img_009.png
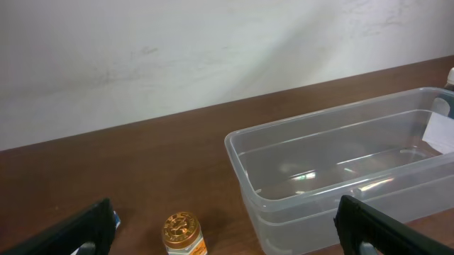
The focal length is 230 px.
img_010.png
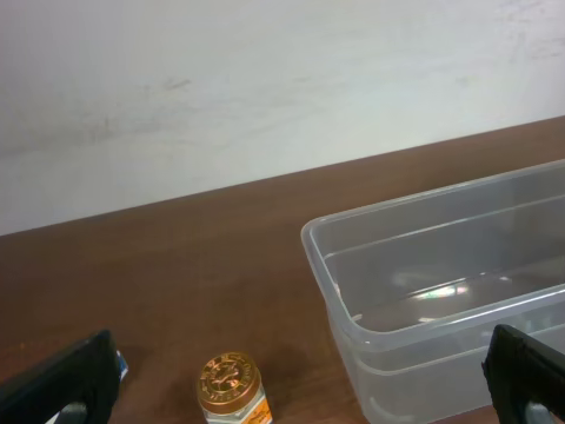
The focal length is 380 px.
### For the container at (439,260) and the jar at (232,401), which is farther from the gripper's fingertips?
the container

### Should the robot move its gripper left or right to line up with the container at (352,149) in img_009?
right

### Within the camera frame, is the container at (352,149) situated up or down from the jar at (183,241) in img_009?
up

